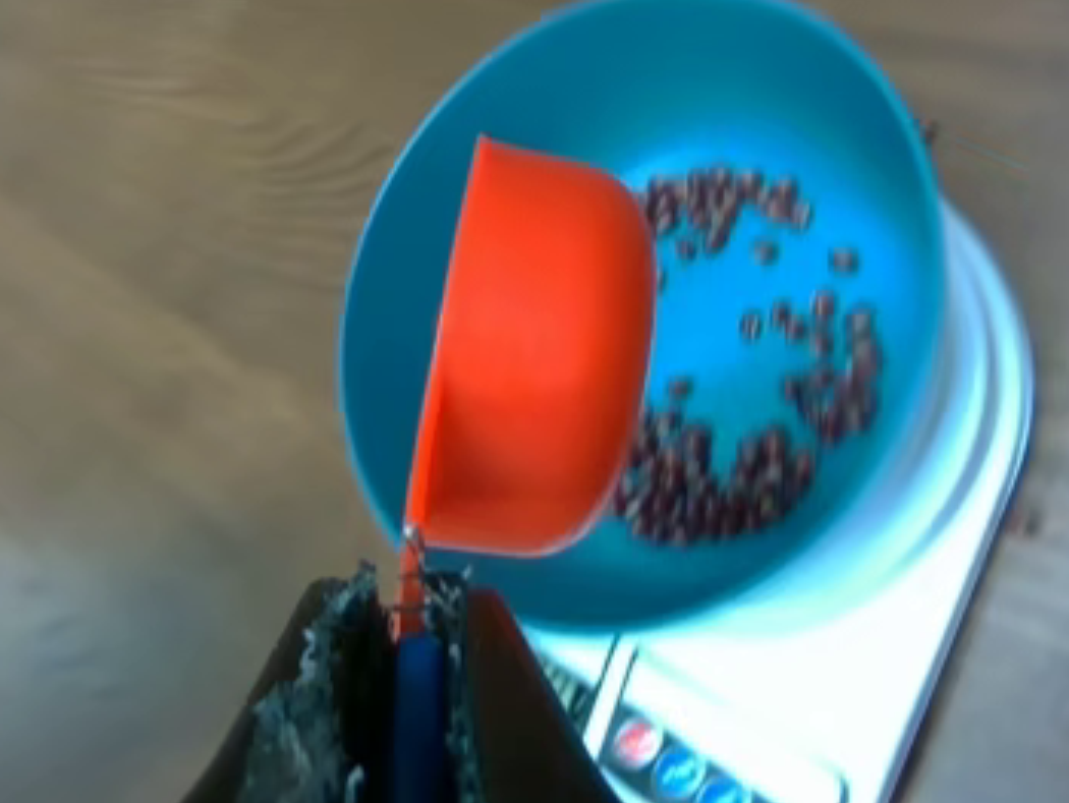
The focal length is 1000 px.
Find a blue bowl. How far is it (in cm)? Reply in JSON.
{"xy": [682, 74], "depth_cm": 28.1}
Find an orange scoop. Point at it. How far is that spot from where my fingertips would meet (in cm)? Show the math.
Where the fingertips would meet: at (433, 637), depth ≈ 9.5 cm
Orange scoop: at (548, 291), depth ≈ 12.9 cm
Forward = object depth - fingertip depth = 12.9 - 9.5 = 3.4 cm
Right of the fingertips ≈ 1.5 cm
Down from the fingertips ≈ -3.2 cm
Distance = sqrt(forward^2 + right^2 + down^2) = sqrt(3.4^2 + 1.5^2 + (-3.2)^2) = 4.9 cm
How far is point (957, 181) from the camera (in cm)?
29.9
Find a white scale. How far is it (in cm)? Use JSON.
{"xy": [752, 719], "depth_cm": 26.6}
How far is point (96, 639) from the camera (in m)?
0.485
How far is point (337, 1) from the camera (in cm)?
52.9
